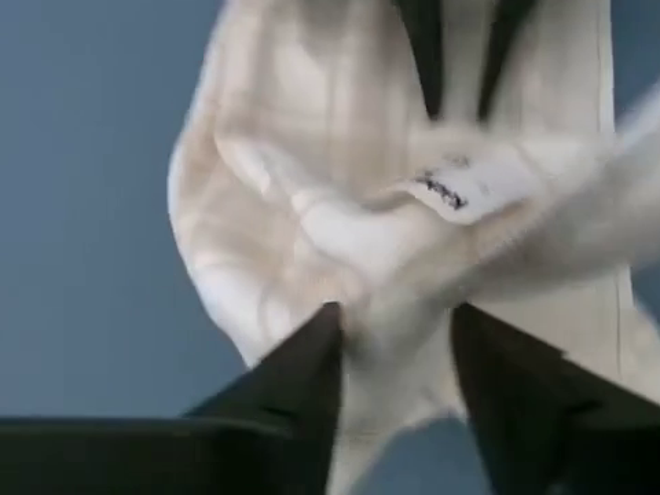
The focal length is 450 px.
What is the depth value of the spot at pixel x=136, y=173, in centimetres?
25.9 cm
Tell me the distance from the camera to the spot at pixel x=29, y=80. Answer in centimetres.
29.2 cm
Would you say the spot at pixel x=113, y=95 sits under 21 cm away from the camera?
no
Find the distance between the spot at pixel x=106, y=281 and the camera. Answer in centimetres.
25.1 cm
Need to know if the spot at pixel x=124, y=367 is further from the camera than the spot at pixel x=519, y=356.
yes
